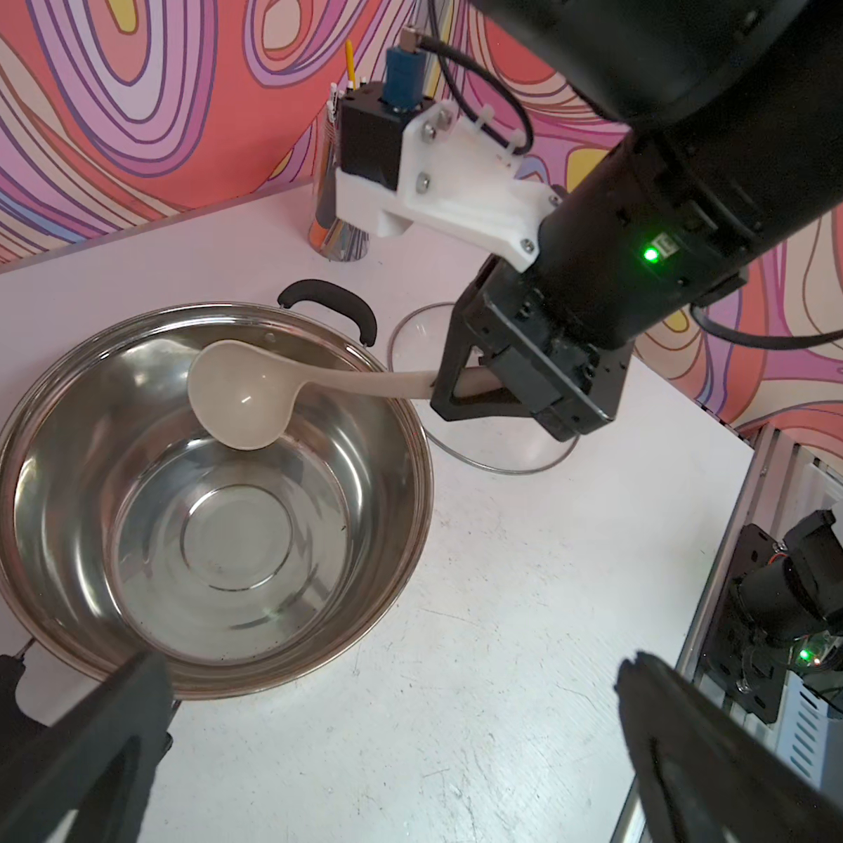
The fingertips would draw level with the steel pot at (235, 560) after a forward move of 22.5 centimeters.
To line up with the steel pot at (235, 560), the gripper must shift left.
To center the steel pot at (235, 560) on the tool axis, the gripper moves 12.8 centimeters left and 18.0 centimeters down.
